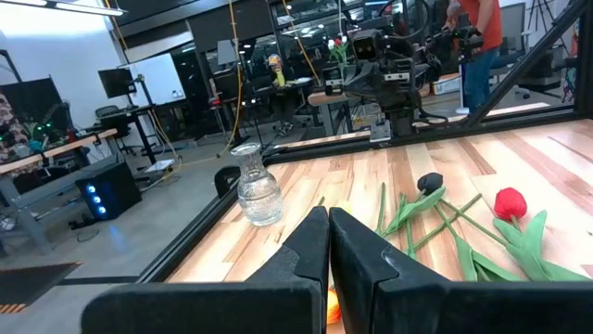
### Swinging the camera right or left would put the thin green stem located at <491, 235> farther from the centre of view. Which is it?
Left

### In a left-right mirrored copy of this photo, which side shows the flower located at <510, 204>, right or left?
Left

